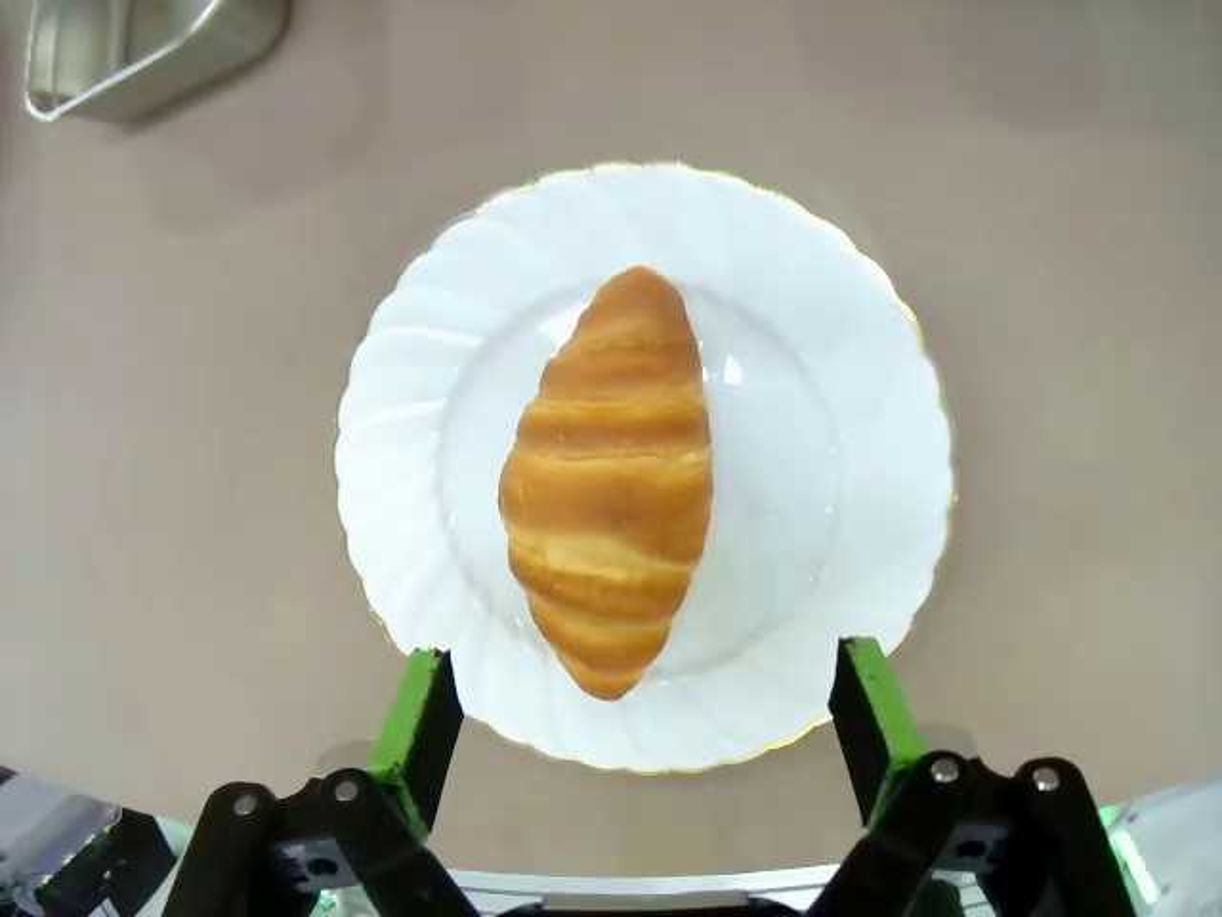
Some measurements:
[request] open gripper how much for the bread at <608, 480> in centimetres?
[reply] Maybe 6.5 cm.
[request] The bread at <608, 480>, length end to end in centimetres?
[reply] My estimate is 12.3 cm.
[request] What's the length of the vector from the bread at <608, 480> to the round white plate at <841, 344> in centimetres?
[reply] Estimated: 9.0 cm.
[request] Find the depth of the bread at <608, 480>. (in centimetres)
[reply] Depth: 20.3 cm.
